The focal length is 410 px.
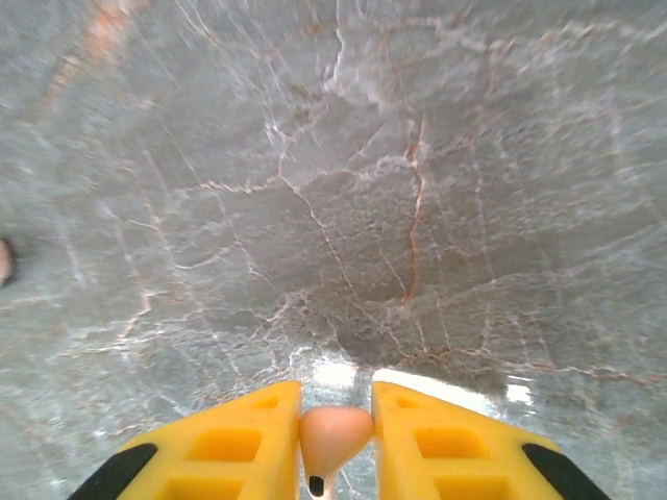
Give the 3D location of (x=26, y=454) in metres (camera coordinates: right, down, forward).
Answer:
(-0.121, 0.081, 0.158)

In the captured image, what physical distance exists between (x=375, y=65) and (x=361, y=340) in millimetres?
65

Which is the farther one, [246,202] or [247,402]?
[246,202]

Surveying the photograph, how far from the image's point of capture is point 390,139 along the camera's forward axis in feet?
0.295

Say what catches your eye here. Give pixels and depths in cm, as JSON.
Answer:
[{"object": "earbud", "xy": [334, 432], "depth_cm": 8.8}]

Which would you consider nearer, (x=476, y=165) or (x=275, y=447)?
(x=275, y=447)

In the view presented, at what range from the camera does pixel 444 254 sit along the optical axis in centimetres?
9.3

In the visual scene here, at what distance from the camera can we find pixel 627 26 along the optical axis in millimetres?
73

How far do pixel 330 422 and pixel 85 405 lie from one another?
10.2 centimetres

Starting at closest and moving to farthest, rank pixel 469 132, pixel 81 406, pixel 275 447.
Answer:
pixel 275 447
pixel 469 132
pixel 81 406

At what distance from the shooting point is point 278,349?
4.41 inches

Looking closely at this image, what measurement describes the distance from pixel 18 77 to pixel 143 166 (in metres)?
0.046

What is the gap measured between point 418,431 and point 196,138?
0.277ft

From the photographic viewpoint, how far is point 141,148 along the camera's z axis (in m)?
0.109

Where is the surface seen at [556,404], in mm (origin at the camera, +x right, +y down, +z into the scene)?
(51, 37, 94)

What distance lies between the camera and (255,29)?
0.092 m

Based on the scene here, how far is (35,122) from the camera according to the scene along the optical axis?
0.116 metres

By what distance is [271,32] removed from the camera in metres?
0.092
